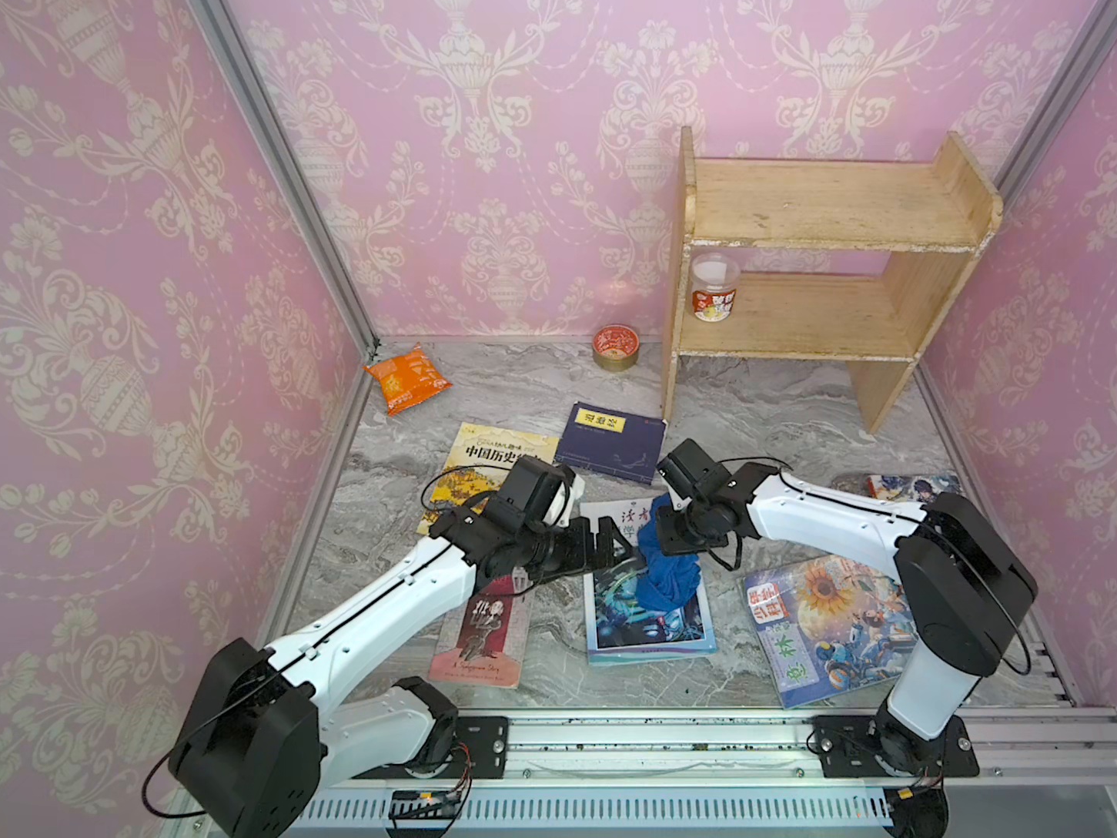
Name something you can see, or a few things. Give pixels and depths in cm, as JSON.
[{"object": "white red cup", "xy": [715, 277], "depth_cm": 94.5}, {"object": "wooden two-tier shelf", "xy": [932, 218], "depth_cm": 79.1}, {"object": "aluminium front rail", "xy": [667, 775], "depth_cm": 72.9}, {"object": "orange snack bag", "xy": [407, 380], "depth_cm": 111.7}]
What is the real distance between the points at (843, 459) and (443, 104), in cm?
90.5
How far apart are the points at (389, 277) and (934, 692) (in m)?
1.110
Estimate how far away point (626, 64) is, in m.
0.852
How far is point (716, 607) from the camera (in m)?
0.866
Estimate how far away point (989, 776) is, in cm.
72.9
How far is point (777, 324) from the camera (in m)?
0.967
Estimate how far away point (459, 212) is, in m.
1.046
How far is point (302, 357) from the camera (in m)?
1.026
